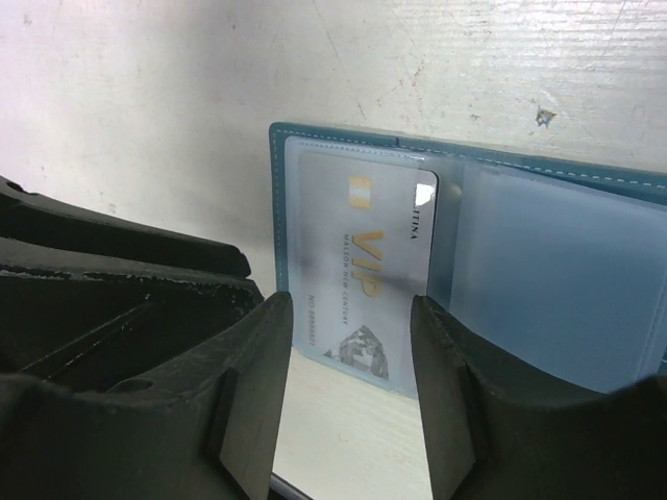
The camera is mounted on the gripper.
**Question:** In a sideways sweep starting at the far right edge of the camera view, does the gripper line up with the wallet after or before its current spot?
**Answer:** before

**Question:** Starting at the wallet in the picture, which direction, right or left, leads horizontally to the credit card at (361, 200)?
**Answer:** left

